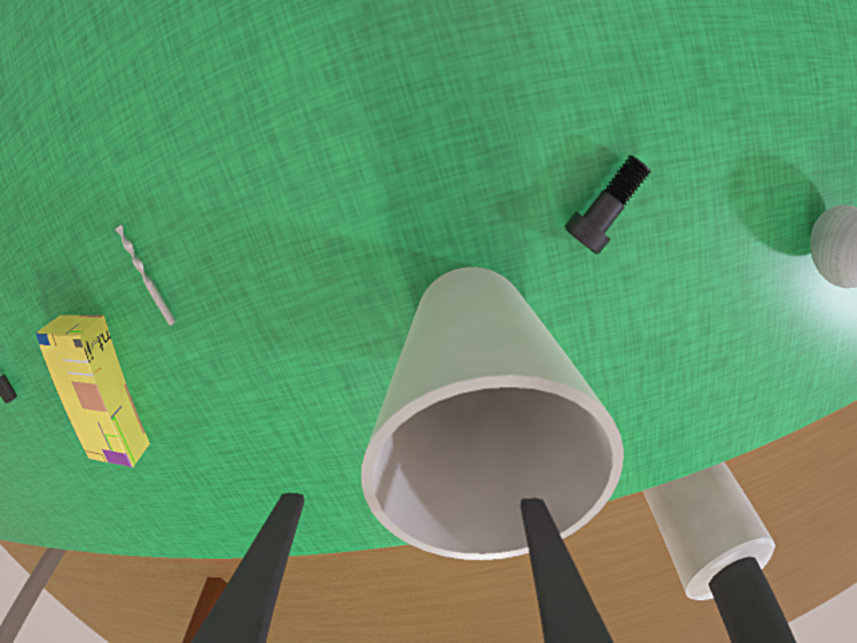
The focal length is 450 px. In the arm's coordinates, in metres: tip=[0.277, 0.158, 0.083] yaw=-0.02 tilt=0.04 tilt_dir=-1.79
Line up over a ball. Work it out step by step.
Ball: pixel (836, 245)
Going straight down, the gripper lands at: (416, 421)
Gap right in the image: about 0.197 m
Gap up in the image: about 0.070 m
Image right, in the arm's axes = (cos(yaw), sin(yaw)) = (cos(-0.02), sin(-0.02)) = (1.000, -0.020)
Image up, in the arm's axes = (-sin(yaw), cos(yaw)) = (0.020, 1.000)
Move = gap right * image right + gap up * image up = 0.197 * (1.000, -0.020) + 0.070 * (0.020, 1.000) = (0.198, 0.066) m
Target = tip + move = (0.277, 0.158) + (0.198, 0.066) = (0.475, 0.224) m
Distance to move = sqrt(0.198^2 + 0.066^2) = 0.209 m
Already lined up (within 0.02 m)? 0.209 >= 0.02, so no
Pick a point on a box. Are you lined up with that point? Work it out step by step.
Box: pixel (93, 387)
Going straight down, the gripper lands at: (416, 421)
Gap right in the image: about -0.180 m
Gap up in the image: about -0.019 m (measured parallel to the ground, though from here the point appears above the landing spot)
Image right, in the arm's axes = (cos(yaw), sin(yaw)) = (cos(-0.02), sin(-0.02)) = (1.000, -0.020)
Image up, in the arm's axes = (-sin(yaw), cos(yaw)) = (0.020, 1.000)
Move = gap right * image right + gap up * image up = -0.180 * (1.000, -0.020) + (-0.019) * (0.020, 1.000) = (-0.180, -0.015) m
Target = tip + move = (0.277, 0.158) + (-0.180, -0.015) = (0.097, 0.143) m
Distance to move = sqrt((-0.180)^2 + (-0.015)^2) = 0.181 m
Lined up (within 0.02 m)? 0.181 >= 0.02, so no
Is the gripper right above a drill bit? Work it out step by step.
Drill bit: pixel (147, 279)
Going straight down, the gripper lands at: (416, 421)
Gap right in the image: about -0.136 m
Gap up in the image: about 0.035 m
Image right, in the arm's axes = (cos(yaw), sin(yaw)) = (cos(-0.02), sin(-0.02)) = (1.000, -0.020)
Image up, in the arm's axes = (-sin(yaw), cos(yaw)) = (0.020, 1.000)
Move = gap right * image right + gap up * image up = -0.136 * (1.000, -0.020) + 0.035 * (0.020, 1.000) = (-0.135, 0.038) m
Target = tip + move = (0.277, 0.158) + (-0.135, 0.038) = (0.142, 0.196) m
Distance to move = sqrt((-0.135)^2 + 0.038^2) = 0.140 m
Lined up (within 0.02 m)? 0.140 >= 0.02, so no
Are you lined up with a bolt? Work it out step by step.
Bolt: pixel (608, 205)
Going straight down, the gripper lands at: (416, 421)
Gap right in the image: about 0.074 m
Gap up in the image: about 0.071 m
Image right, in the arm's axes = (cos(yaw), sin(yaw)) = (cos(-0.02), sin(-0.02)) = (1.000, -0.020)
Image up, in the arm's axes = (-sin(yaw), cos(yaw)) = (0.020, 1.000)
Move = gap right * image right + gap up * image up = 0.074 * (1.000, -0.020) + 0.071 * (0.020, 1.000) = (0.075, 0.070) m
Target = tip + move = (0.277, 0.158) + (0.075, 0.070) = (0.352, 0.228) m
Distance to move = sqrt(0.075^2 + 0.070^2) = 0.103 m
Lined up (within 0.02 m)? 0.103 >= 0.02, so no
